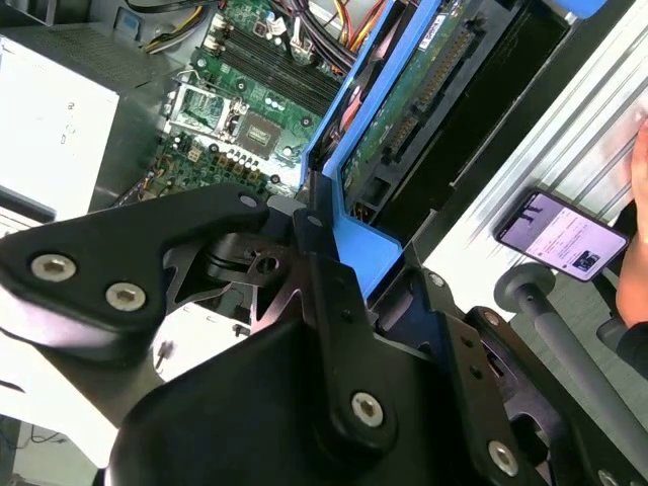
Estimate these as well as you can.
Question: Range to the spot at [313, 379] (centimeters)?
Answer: 6.9

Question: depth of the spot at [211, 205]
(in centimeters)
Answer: 9.9

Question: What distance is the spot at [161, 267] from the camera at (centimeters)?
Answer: 7.5

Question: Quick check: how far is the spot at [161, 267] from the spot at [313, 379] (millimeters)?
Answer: 35

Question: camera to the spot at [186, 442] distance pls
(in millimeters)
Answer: 54

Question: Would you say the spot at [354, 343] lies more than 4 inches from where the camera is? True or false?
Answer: False.

